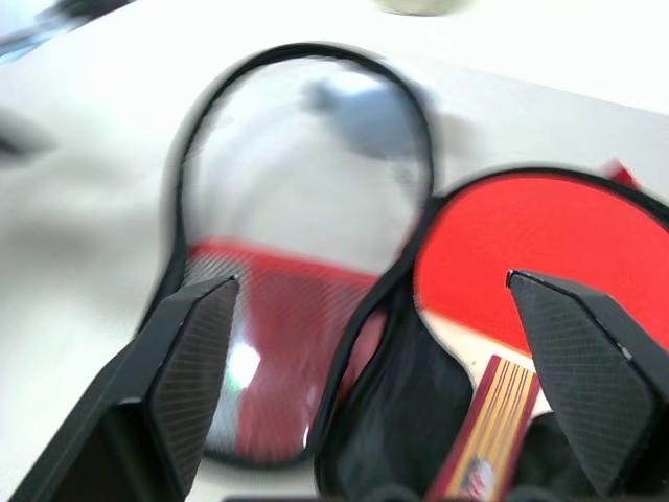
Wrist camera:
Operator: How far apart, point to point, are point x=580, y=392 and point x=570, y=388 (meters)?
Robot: 0.003m
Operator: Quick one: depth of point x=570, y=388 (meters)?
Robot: 0.079m
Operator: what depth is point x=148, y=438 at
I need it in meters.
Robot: 0.062m
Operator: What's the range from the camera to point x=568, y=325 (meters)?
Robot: 0.079m
